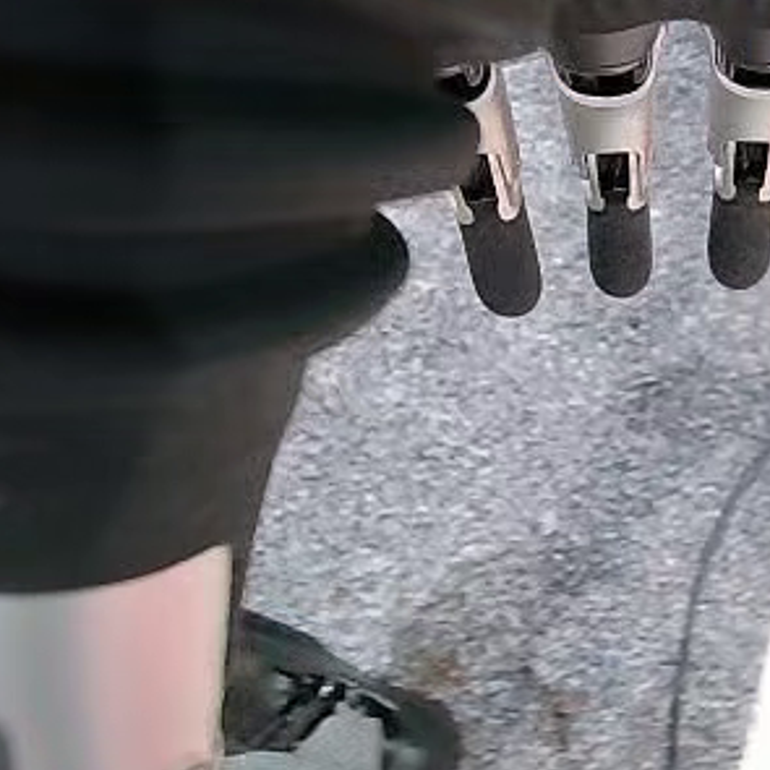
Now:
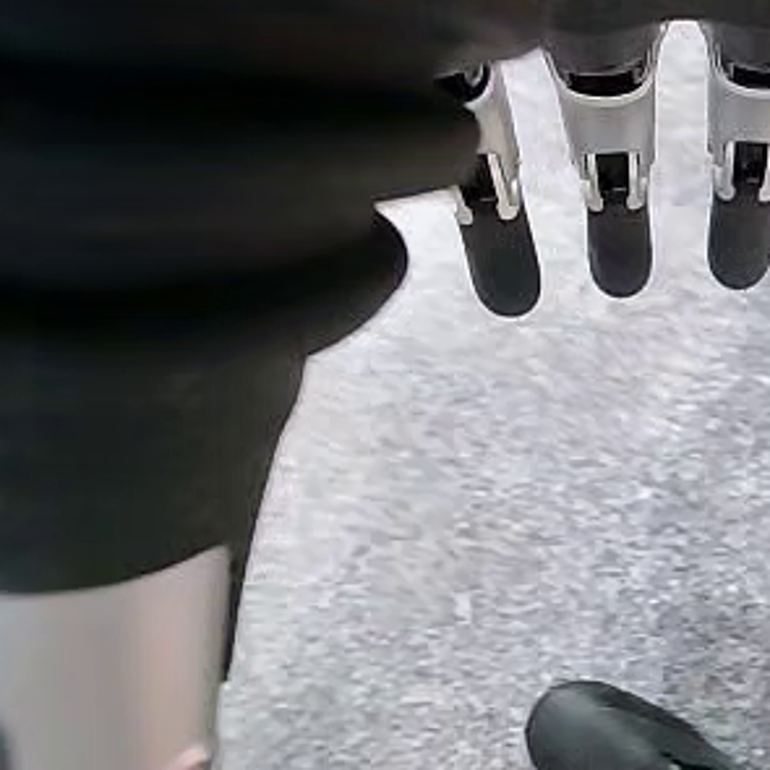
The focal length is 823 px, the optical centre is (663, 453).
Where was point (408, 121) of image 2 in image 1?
on the gripper
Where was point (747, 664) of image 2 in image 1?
[381, 573]
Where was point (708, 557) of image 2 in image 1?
[344, 466]
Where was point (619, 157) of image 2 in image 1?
on the gripper
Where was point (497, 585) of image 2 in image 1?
hidden
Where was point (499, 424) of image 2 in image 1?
hidden
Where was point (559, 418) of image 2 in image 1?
hidden
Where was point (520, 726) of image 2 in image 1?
hidden
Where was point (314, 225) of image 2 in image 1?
on the gripper
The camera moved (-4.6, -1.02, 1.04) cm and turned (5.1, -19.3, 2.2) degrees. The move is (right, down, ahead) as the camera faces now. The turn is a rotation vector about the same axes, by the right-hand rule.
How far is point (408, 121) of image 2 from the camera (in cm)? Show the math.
In image 1: it moves with the camera, so can't triangulate
Depth ≈ 6.7 cm
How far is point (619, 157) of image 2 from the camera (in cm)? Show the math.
In image 1: it moves with the camera, so can't triangulate
Depth ≈ 15.3 cm
